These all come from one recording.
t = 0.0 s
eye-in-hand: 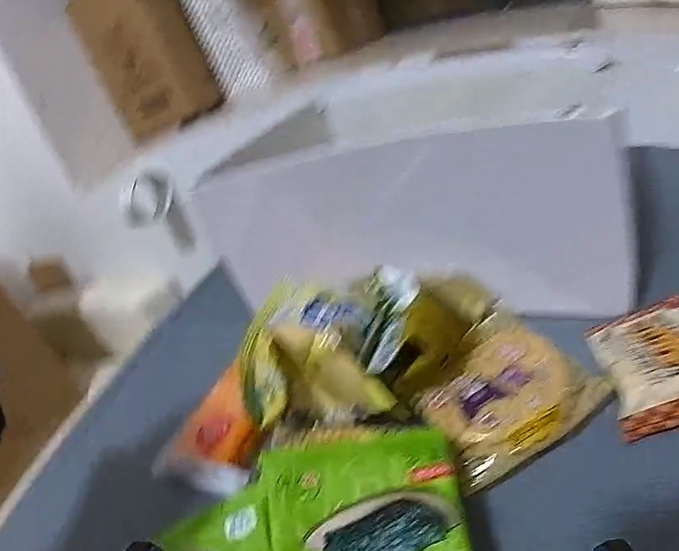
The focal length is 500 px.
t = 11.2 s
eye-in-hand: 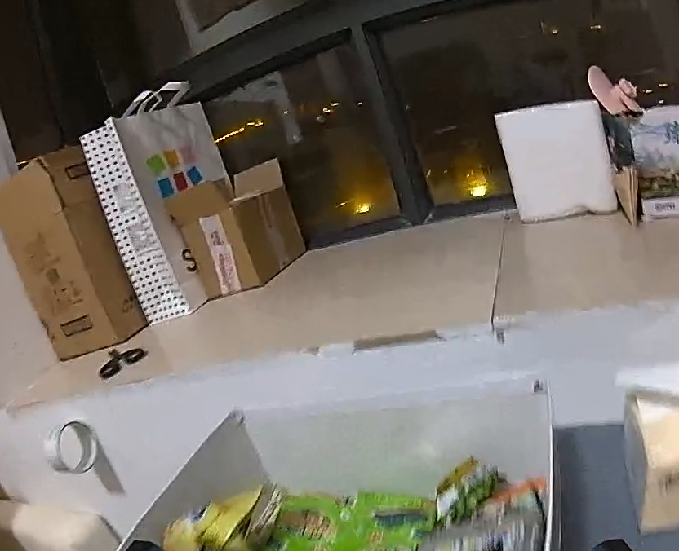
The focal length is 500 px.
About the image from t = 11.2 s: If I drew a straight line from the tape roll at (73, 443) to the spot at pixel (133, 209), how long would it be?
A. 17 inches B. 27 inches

A

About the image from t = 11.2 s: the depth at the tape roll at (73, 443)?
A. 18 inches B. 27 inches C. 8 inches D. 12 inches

B

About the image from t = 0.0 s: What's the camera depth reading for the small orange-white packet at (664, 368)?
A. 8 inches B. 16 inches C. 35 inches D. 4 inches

A

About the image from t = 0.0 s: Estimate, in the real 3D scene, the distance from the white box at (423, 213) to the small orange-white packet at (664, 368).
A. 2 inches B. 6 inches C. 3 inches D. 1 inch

B

